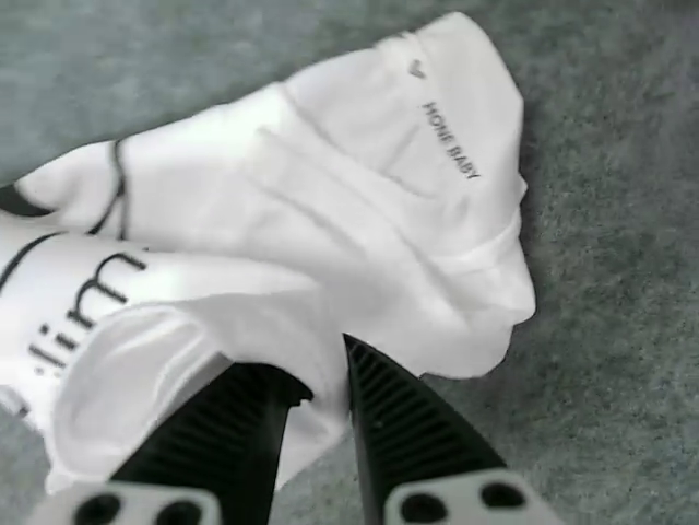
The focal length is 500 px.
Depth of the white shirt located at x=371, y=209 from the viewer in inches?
6.1
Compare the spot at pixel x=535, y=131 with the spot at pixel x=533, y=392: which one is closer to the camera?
spot at pixel x=535, y=131
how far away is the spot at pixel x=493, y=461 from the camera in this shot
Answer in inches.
3.3
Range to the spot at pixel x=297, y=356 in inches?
4.7
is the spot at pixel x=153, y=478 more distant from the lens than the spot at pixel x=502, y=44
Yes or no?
No.
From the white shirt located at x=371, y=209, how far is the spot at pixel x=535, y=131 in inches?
2.4
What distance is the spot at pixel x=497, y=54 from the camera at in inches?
5.9
